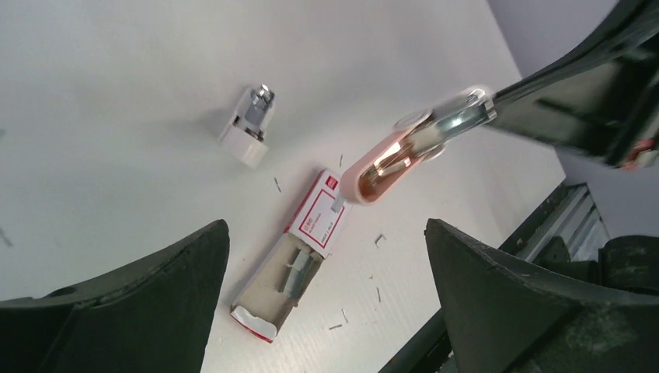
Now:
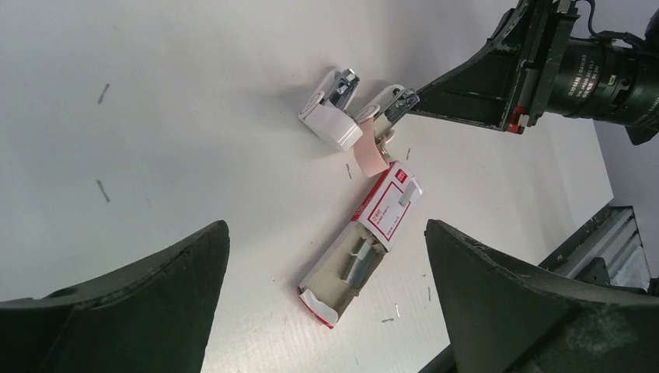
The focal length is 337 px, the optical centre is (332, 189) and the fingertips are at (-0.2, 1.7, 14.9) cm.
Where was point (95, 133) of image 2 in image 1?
out of view
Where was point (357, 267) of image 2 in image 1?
[295, 278]
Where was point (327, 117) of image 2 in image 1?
[232, 138]
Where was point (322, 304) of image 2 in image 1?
[259, 319]
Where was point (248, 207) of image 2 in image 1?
[167, 234]
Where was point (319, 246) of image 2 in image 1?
[251, 262]
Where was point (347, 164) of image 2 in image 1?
[275, 178]
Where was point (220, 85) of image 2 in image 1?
[127, 117]
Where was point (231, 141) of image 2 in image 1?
[143, 170]
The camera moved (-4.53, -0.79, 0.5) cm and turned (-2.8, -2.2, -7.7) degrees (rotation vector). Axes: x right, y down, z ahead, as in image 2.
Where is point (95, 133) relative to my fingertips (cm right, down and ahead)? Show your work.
Match in image 1: out of view, so can't triangulate
Estimated depth: about 17.6 cm
Right of the camera = (x - centre x) * depth / focal length = (95 - 332) * 17.6 / 337 = -12.4 cm
Down from the camera = (y - centre y) * depth / focal length = (133 - 189) * 17.6 / 337 = -2.9 cm
From the fingertips = (right, down, depth) - fingertips = (-12.4, -2.9, 17.6) - (-0.2, 1.7, 14.9) = (-12.2, -4.6, 2.7) cm
Between the fingers? no
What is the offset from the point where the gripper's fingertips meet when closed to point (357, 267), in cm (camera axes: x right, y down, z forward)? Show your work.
Match in image 1: (295, 278)
Lens distortion: small
With the camera's turn undone = (295, 278) rotated by (2.8, 2.2, 7.7) degrees = (298, 256)
Shift in x = 298 - 357 = -59 px
Pixels from centre = 298 - 332 = -34 px
Depth = (focal length * move right - pixels from centre * move ahead) / shift = (337 * (-4.53) - (-34) * 0.5) / (-59) = (-1526.61 - (-17)) / (-59) = -1509.61 / (-59) = 25.6 cm
Right of the camera = (x - centre x) * depth / focal length = (357 - 332) * 25.6 / 337 = 1.9 cm
Down from the camera = (y - centre y) * depth / focal length = (267 - 189) * 25.6 / 337 = 5.9 cm
From the fingertips = (right, down, depth) - fingertips = (1.9, 5.9, 25.6) - (-0.2, 1.7, 14.9) = (2.1, 4.2, 10.7) cm
Between the fingers? no
